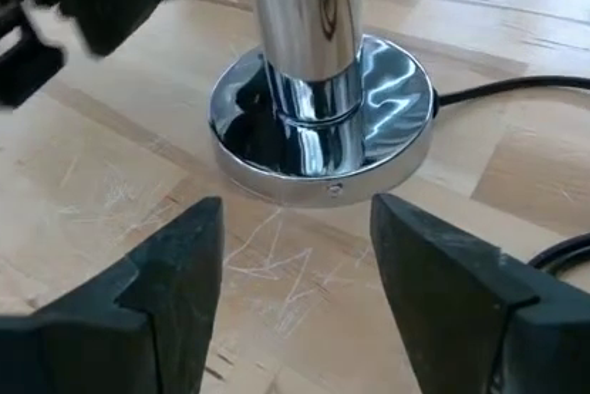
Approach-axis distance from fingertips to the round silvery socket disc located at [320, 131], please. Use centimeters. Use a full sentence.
Depth-wise, along the approach, the round silvery socket disc located at [320, 131] lies in front of the fingers by 8.2 centimeters.
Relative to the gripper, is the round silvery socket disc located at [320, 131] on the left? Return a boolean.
False
